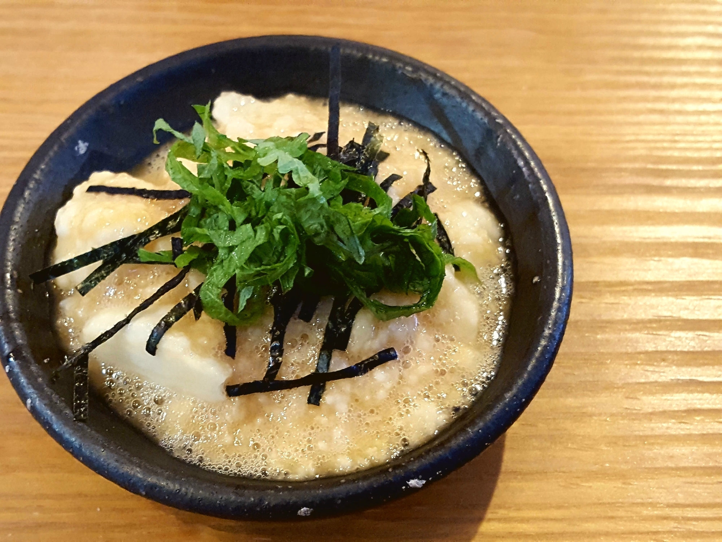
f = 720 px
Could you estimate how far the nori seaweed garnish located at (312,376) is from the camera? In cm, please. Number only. 16.6
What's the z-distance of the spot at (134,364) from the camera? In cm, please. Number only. 17.3
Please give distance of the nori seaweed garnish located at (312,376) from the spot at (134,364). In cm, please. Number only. 4.4
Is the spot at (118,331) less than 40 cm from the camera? yes
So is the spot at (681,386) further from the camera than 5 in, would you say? yes
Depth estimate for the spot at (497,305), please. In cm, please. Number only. 18.7
